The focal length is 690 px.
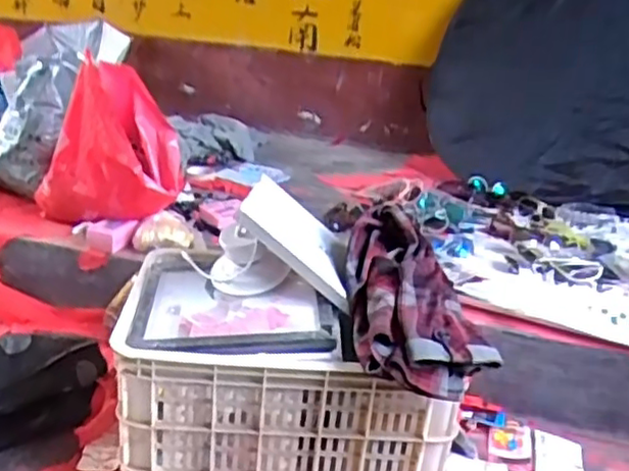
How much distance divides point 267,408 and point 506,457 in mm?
545

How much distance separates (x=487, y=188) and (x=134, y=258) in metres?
1.15

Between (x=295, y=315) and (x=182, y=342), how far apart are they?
0.17 m

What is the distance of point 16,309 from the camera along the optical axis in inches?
63.19

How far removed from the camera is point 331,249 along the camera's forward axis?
115.6 cm

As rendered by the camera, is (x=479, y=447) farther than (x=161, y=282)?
Yes

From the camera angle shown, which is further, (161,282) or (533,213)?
(533,213)

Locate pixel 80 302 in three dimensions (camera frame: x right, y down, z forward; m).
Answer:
(-0.542, 0.155, 1.582)

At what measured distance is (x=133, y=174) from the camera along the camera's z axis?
4.931 ft

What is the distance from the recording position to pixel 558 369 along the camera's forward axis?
1.33 m

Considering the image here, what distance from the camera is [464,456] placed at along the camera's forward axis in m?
1.23

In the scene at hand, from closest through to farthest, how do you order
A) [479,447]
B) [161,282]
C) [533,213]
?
[161,282], [479,447], [533,213]

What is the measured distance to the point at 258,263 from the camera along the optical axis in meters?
1.05

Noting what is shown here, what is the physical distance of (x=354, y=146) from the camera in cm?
280.9

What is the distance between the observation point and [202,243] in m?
1.63

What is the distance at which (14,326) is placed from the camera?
1.54 meters

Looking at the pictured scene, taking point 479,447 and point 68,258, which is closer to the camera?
point 479,447

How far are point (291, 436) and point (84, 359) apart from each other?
52.0cm

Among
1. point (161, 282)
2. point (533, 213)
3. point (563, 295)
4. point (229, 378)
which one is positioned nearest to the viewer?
point (229, 378)

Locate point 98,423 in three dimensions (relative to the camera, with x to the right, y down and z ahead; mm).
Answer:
(-378, 329, 1194)

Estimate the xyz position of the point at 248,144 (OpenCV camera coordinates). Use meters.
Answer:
(-0.244, -0.339, 2.554)

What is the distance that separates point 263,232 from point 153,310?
213 mm

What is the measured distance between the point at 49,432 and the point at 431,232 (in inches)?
40.62
